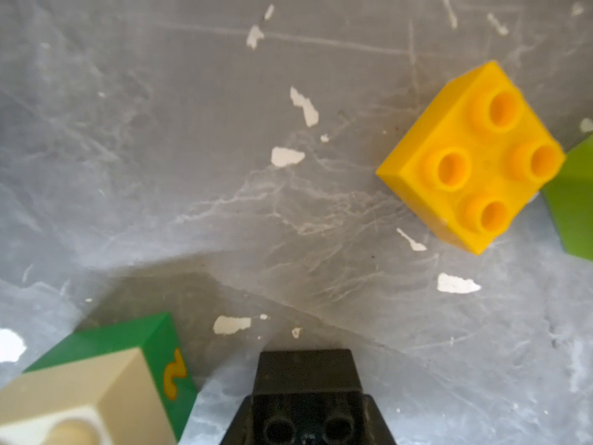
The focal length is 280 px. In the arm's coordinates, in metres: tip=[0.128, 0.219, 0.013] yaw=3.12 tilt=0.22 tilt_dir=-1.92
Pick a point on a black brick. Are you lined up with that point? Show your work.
Black brick: at (306, 372)
Where the gripper would land: (306, 409)
Offset right in the picture ≈ 0.000 m
Offset up in the picture ≈ 0.017 m
Picture right, in the arm's axes = (cos(yaw), sin(yaw)) = (cos(3.12), sin(3.12)) = (-1.000, 0.022)
Picture up, in the arm's axes = (-sin(yaw), cos(yaw)) = (-0.022, -1.000)
Move = offset right * picture right + offset up * picture up = 0.000 * (-1.000, 0.022) + 0.017 * (-0.022, -1.000) = (0.000, -0.017) m
Target = tip + move = (0.128, 0.219) + (0.000, -0.017) = (0.128, 0.202) m
Distance to move = sqrt(0.000^2 + (-0.017)^2) = 0.017 m
Lined up (within 0.02 m)? 0.017 < 0.02, so yes
